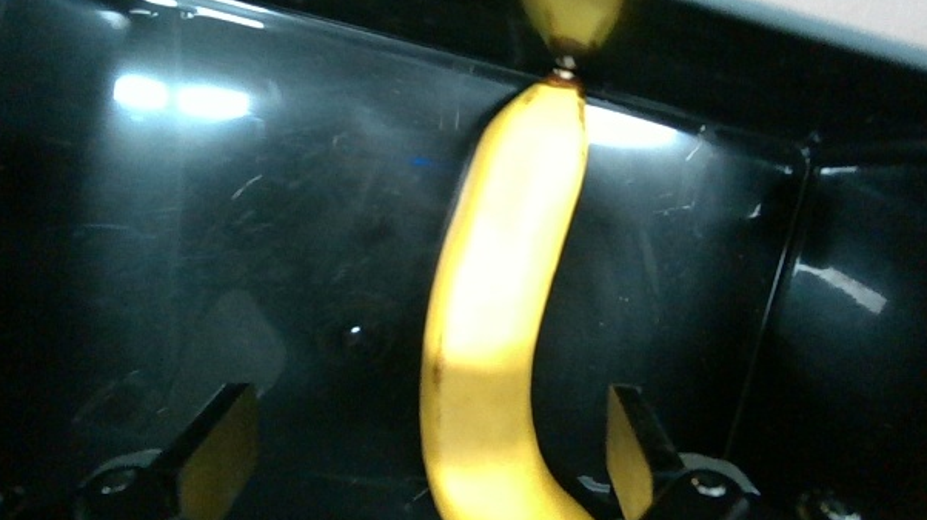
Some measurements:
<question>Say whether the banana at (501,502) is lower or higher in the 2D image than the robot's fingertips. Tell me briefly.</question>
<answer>The banana at (501,502) is lower in the 2D image.</answer>
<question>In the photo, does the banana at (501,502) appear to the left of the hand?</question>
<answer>no</answer>
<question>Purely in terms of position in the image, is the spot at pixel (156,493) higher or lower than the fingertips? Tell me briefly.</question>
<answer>The spot at pixel (156,493) is lower in the image.</answer>
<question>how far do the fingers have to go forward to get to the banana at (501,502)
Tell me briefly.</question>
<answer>2.1cm ahead.</answer>
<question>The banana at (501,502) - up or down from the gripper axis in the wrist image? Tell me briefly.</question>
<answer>Shift down, then it points at the banana at (501,502).</answer>
